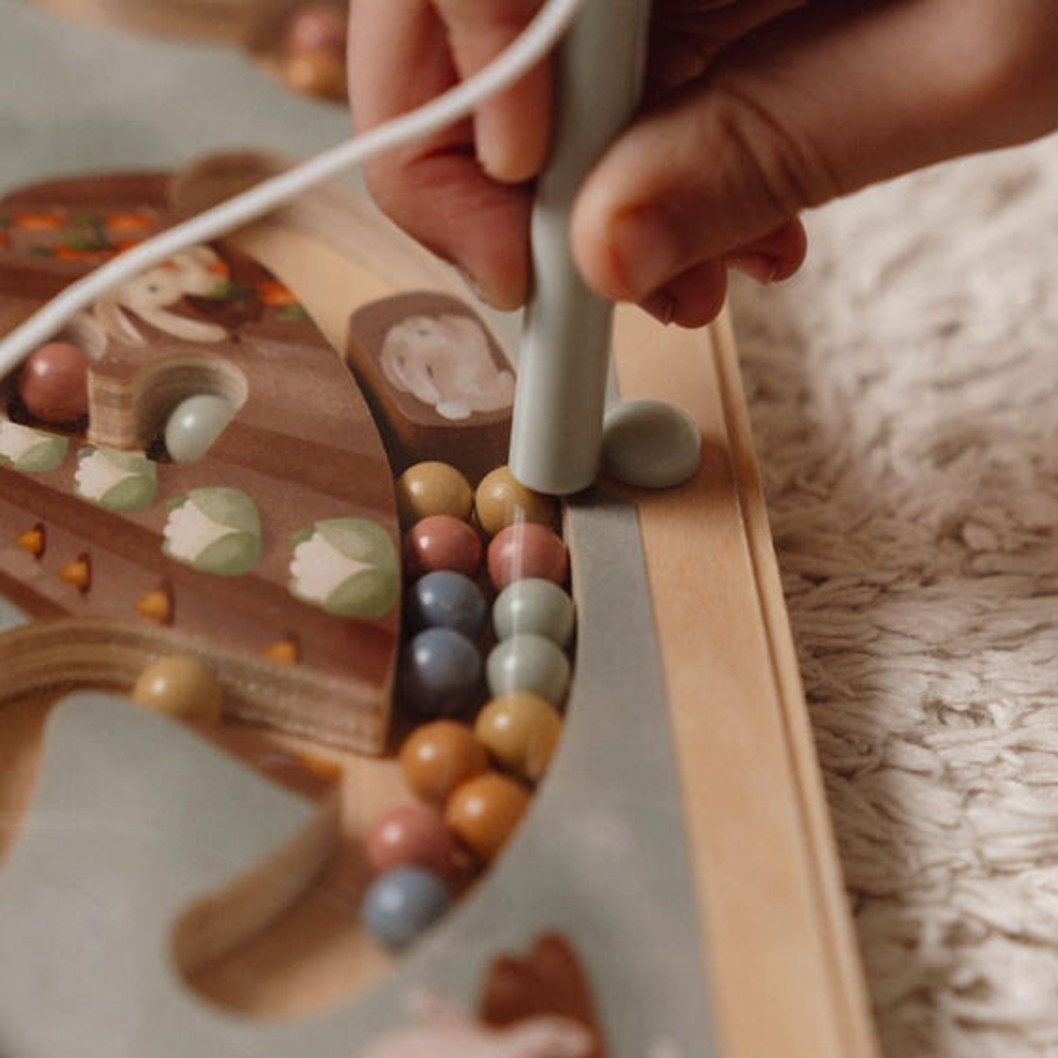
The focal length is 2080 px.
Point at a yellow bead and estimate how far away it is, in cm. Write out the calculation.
Position in the image: (180, 688)
Endpoints: (138, 679), (221, 699)
Apparent span = sqrt((221 - 138)^2 + (699 - 679)^2) = 85 px
Actual span: about 1.0 cm
Depth = focal length * actual span / apparent span = 2080 * 1.0 / 85 = 24.5 cm
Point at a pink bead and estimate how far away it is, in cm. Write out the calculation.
Position in the image: (412, 841)
Endpoints: (369, 834), (460, 853)
Apparent span = sqrt((460 - 369)^2 + (853 - 834)^2) = 93 px
Actual span: about 1.0 cm
Depth = focal length * actual span / apparent span = 2080 * 1.0 / 93 = 22.4 cm
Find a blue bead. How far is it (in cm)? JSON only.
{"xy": [403, 905], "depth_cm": 22.9}
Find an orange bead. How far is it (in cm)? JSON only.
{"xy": [486, 813], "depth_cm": 23.8}
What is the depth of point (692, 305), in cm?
29.1
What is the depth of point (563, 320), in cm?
25.8
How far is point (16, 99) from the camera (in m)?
0.354
